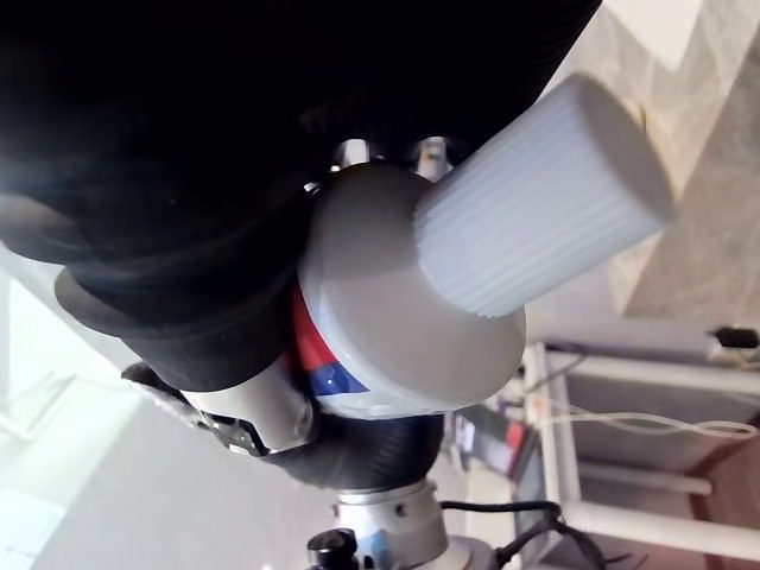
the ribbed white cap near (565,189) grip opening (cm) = 4
